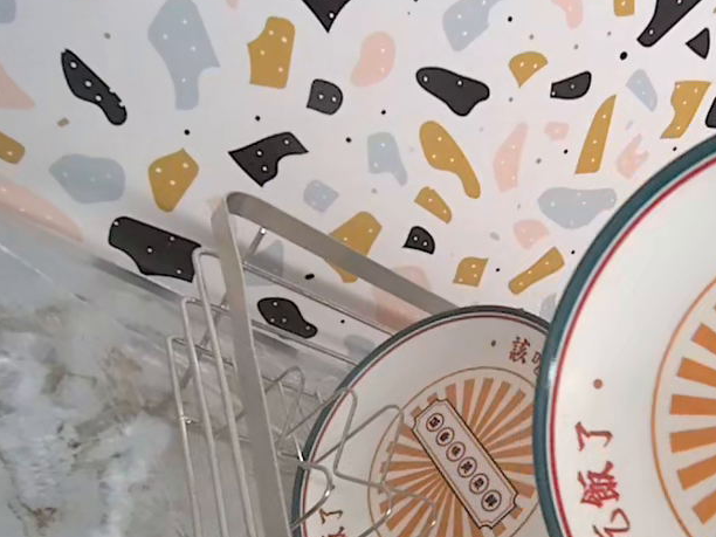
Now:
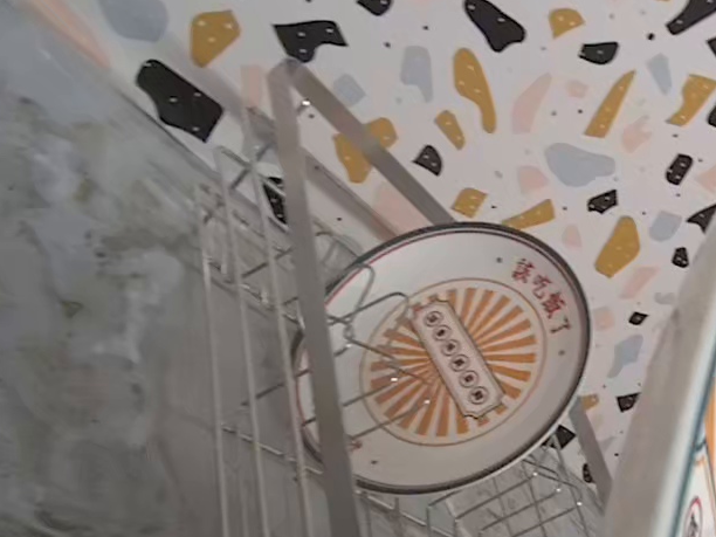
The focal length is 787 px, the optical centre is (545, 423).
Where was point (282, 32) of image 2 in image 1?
[239, 156]
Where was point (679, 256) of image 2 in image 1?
hidden
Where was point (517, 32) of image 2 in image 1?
[480, 90]
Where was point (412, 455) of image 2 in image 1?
out of view
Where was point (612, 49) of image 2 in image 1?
[585, 80]
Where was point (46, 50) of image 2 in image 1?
[2, 244]
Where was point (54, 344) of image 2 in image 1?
out of view
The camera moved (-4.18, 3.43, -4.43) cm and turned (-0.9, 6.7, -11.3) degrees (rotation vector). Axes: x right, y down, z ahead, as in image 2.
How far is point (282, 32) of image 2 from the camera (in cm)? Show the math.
In image 1: (239, 156)
Lens distortion: small, but non-square pixels can throw off triangulation
Depth by eye ≈ 51.7 cm
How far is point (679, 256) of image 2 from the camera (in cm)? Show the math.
In image 1: hidden, so can't triangulate
Depth by eye ≈ 76.7 cm
